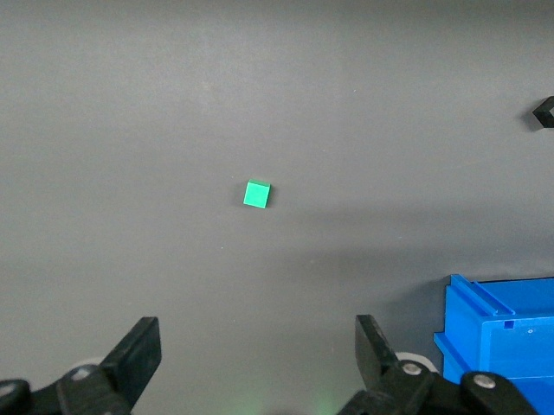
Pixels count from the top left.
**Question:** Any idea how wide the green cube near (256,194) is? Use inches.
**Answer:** 1.4 inches

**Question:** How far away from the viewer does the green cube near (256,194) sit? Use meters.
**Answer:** 0.537 meters

